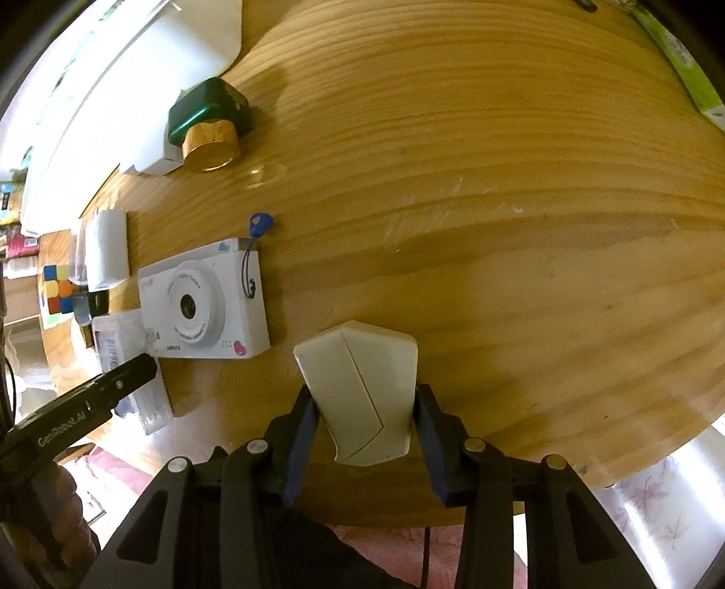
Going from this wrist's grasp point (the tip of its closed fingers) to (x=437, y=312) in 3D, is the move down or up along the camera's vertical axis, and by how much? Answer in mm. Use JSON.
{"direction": "up", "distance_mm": 40}

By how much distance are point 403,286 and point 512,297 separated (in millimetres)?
54

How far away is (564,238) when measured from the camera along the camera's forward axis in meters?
0.112

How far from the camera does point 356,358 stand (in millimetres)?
99

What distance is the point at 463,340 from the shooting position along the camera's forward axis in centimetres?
13.1

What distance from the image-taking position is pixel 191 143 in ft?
0.355

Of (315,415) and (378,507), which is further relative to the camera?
(378,507)

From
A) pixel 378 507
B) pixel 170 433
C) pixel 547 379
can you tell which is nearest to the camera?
pixel 547 379

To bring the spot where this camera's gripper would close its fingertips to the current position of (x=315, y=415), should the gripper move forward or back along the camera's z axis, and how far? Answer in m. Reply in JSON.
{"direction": "back", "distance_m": 0.026}

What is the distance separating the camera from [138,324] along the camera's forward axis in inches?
6.43

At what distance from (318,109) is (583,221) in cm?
15.9

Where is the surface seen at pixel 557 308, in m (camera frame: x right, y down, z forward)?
(0.096, -0.006, 0.118)

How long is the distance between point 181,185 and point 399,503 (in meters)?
0.266

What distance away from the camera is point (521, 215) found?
0.115 m

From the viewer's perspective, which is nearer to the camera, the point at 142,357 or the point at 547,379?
the point at 547,379

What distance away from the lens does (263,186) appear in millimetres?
140

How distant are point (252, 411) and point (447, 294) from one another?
139 mm

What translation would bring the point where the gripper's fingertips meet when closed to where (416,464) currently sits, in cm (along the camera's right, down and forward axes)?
(2.7, 4.7, 1.6)

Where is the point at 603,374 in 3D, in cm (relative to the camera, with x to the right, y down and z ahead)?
(13.6, 3.1, 11.6)

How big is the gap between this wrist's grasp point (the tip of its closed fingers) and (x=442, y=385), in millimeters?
38

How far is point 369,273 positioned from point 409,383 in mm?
59

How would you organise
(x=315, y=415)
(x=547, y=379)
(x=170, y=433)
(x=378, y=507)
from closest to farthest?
(x=315, y=415) < (x=547, y=379) < (x=378, y=507) < (x=170, y=433)

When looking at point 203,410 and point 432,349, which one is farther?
point 203,410

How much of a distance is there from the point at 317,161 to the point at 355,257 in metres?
0.059

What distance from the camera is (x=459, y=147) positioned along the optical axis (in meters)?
0.116

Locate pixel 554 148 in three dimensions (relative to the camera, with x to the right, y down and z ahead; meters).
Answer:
(0.101, -0.093, 0.104)

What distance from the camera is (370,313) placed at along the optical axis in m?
0.138
